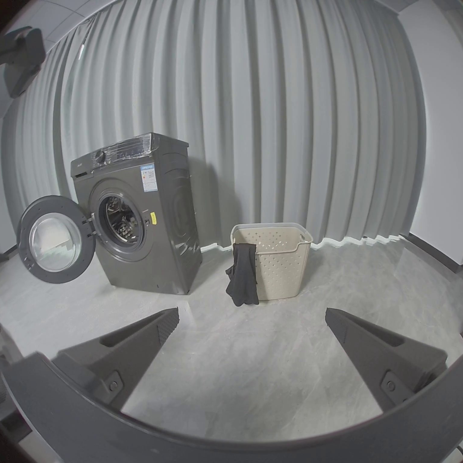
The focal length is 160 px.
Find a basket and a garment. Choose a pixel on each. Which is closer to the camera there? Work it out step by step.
Basket: at (283, 245), depth ~ 92.5 cm
Garment: at (241, 288), depth ~ 65.5 cm
Depths: 65.5 < 92.5
Answer: garment
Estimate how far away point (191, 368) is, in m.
0.462
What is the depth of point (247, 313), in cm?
72.3
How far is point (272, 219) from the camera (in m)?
1.218
